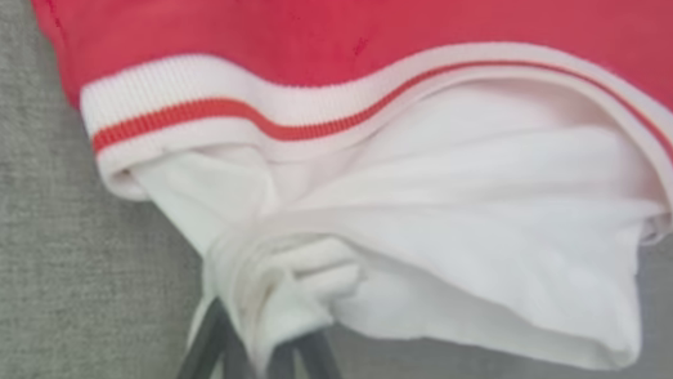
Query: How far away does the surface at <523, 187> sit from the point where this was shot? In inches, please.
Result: The depth is 5.9in.
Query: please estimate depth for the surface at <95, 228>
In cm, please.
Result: That's 13.2cm.
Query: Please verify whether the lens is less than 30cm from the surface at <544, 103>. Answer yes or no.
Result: Yes.
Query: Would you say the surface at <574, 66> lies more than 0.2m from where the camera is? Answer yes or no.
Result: No.
